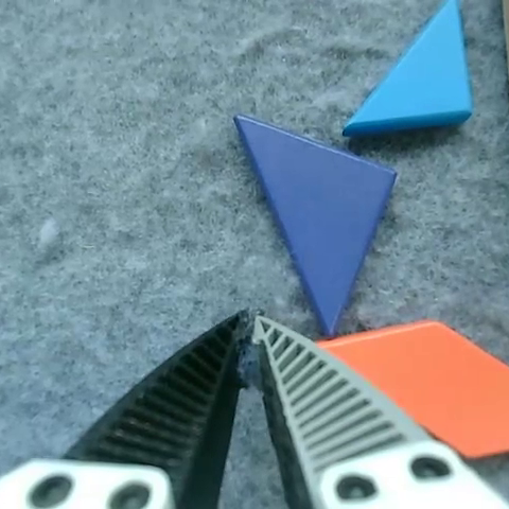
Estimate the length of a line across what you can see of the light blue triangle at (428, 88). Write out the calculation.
Actual span: about 2.3 cm
Opposite edges: (397, 64), (466, 119)
Span in pixels = sqrt((466 - 397)^2 + (119 - 64)^2) = 88 px
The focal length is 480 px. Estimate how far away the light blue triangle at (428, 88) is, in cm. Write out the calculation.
Depth = focal length * actual span / span in pixels = 480 * 2.3 / 88 = 12.5 cm
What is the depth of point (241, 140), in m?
0.131
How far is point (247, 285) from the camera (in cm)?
13.6
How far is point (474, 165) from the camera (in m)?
0.134
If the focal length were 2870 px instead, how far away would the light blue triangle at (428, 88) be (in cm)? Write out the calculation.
Depth = focal length * actual span / span in pixels = 2870 * 2.3 / 88 = 75.0 cm
